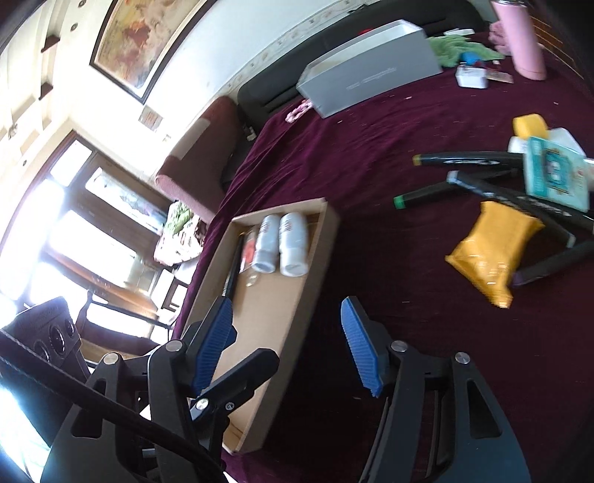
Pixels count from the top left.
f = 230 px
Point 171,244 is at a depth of 208.0 centimetres.
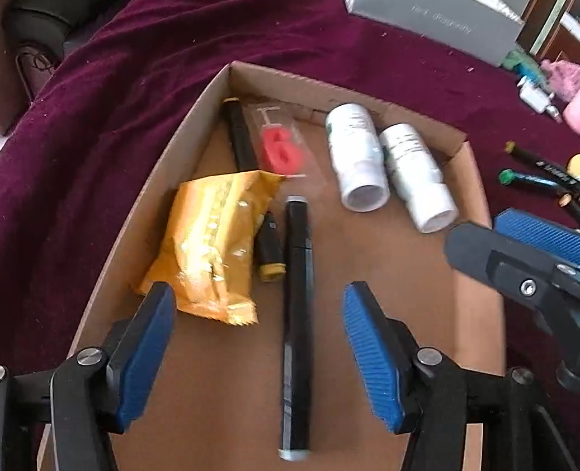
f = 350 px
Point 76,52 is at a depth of 23.2 centimetres.
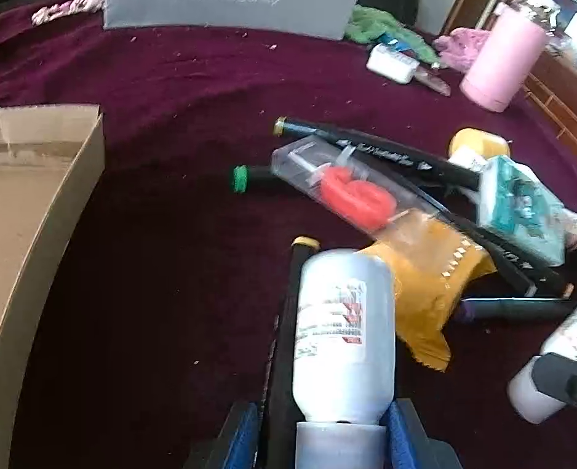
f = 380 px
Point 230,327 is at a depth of 15.4 centimetres.
